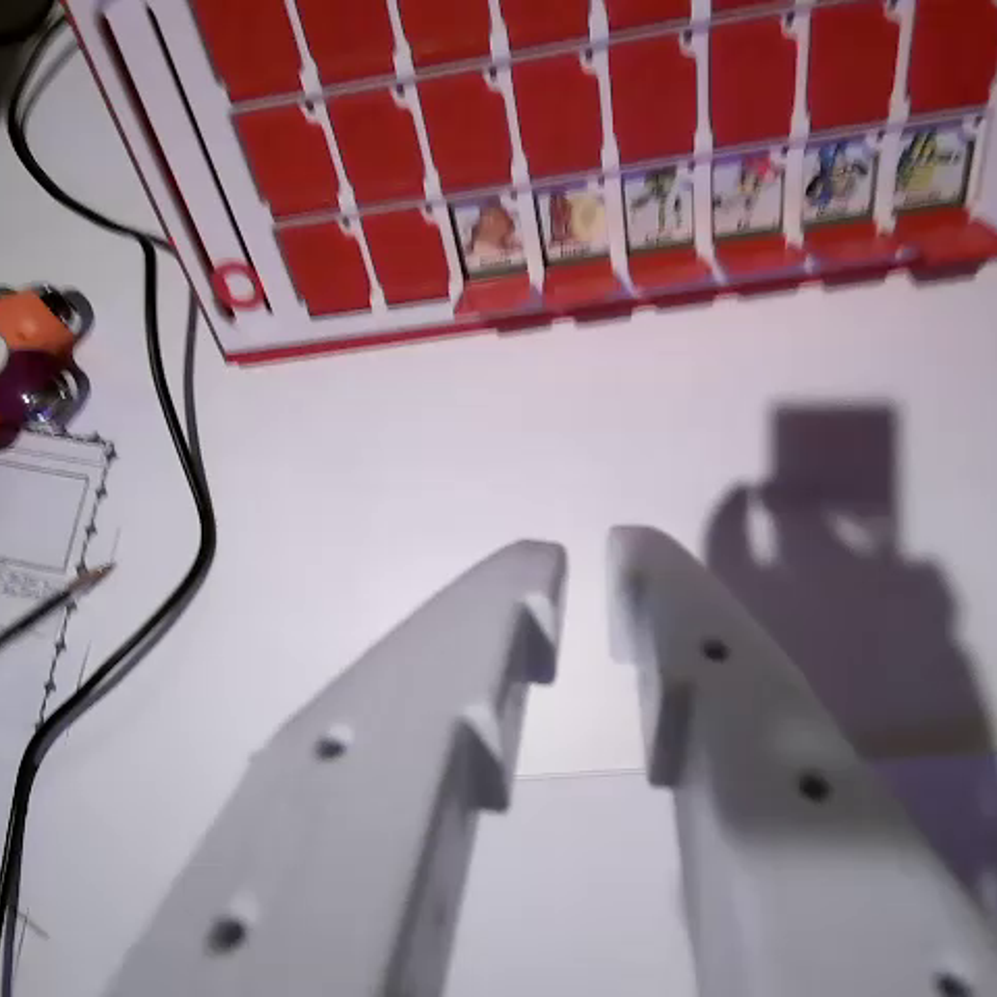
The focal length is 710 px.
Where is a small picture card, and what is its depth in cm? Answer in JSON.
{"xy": [838, 167], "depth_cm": 25.2}
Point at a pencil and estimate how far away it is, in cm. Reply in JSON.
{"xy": [86, 580], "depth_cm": 30.0}
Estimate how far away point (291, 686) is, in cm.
28.2
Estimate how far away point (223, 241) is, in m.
0.269
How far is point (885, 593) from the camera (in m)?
0.259
